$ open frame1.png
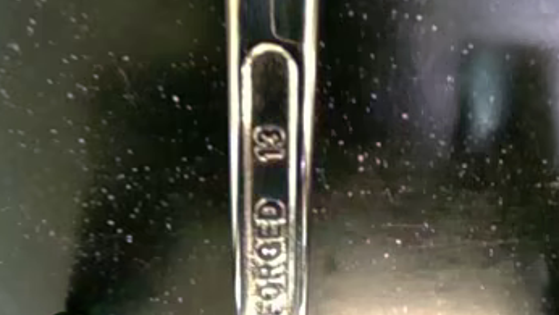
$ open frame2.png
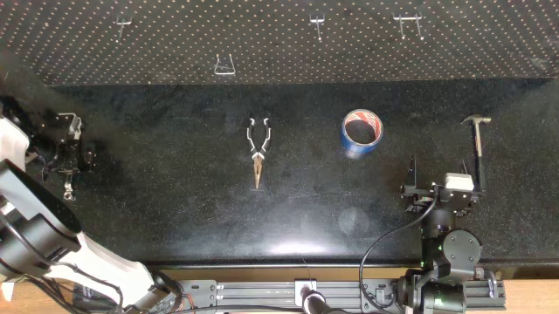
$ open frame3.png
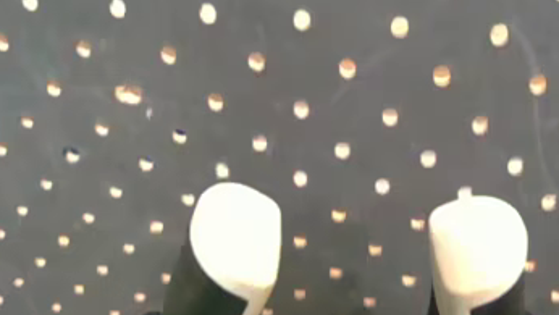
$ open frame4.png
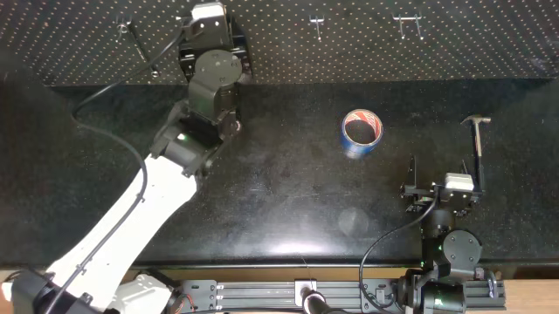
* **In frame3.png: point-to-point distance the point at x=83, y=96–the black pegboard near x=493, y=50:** 12 centimeters
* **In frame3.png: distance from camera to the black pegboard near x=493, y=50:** 13 centimeters
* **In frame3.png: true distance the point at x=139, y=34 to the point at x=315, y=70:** 5 centimeters
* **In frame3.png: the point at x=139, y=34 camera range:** 15 centimeters
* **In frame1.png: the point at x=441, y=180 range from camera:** 8 centimeters
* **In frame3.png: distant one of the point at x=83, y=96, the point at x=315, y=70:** the point at x=83, y=96
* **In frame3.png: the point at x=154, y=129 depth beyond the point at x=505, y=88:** 3 centimeters
